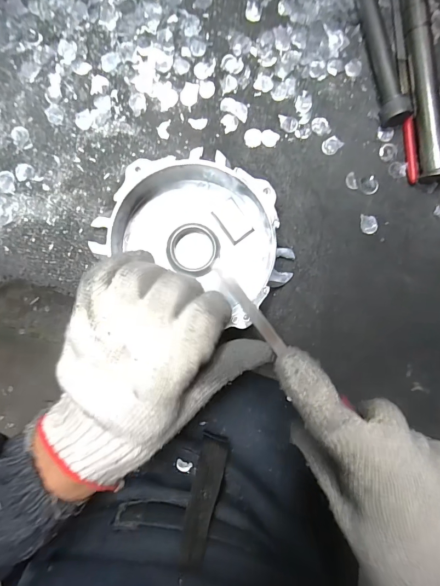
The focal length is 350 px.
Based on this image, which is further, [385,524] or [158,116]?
[158,116]

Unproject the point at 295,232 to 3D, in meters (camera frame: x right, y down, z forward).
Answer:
(0.066, -0.053, 0.306)

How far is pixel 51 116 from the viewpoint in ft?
0.981

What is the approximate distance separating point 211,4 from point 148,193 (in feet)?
0.625

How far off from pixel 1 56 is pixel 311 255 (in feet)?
1.047

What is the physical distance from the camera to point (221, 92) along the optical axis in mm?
305

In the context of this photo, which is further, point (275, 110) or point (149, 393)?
point (275, 110)

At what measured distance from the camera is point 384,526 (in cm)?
19.3

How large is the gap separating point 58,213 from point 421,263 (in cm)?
31.8

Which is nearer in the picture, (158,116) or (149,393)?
(149,393)

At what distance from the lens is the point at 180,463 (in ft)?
1.128

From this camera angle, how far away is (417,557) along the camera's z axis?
0.185m

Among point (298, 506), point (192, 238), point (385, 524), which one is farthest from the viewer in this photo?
point (298, 506)

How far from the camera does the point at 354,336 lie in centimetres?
30.2

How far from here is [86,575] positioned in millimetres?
238

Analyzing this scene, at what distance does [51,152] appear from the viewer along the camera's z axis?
0.299 meters

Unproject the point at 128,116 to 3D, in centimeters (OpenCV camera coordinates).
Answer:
(-7.9, -15.3, 30.2)

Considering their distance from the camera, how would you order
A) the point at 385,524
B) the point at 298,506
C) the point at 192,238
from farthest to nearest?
the point at 298,506
the point at 192,238
the point at 385,524

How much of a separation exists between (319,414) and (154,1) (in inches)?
14.33

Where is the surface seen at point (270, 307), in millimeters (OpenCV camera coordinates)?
(44, 12, 303)

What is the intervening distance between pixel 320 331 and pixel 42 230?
10.02 inches

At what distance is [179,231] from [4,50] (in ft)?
0.720

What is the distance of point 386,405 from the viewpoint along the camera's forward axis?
0.806 feet
